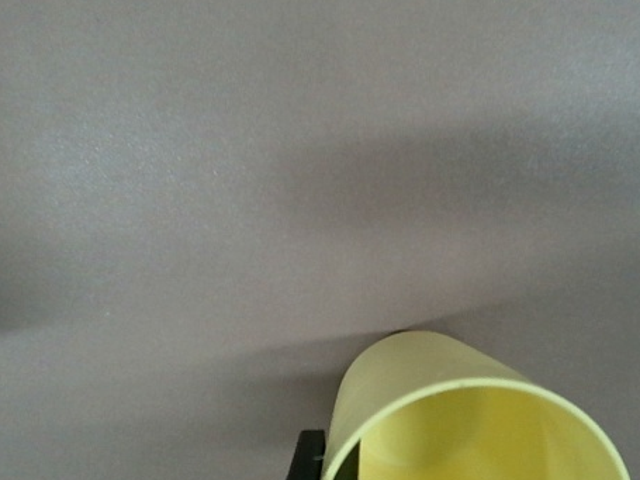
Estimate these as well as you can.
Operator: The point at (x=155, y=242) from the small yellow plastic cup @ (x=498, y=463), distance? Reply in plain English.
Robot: Around 139 millimeters, point to point.
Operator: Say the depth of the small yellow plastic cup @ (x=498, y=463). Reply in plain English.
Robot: Approximately 177 millimeters.
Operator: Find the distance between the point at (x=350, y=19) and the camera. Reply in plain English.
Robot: Roughly 179 millimeters from the viewpoint.
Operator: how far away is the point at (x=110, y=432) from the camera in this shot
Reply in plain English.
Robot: The depth is 196 millimeters.
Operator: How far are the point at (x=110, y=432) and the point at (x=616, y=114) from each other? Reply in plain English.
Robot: approx 208 millimeters
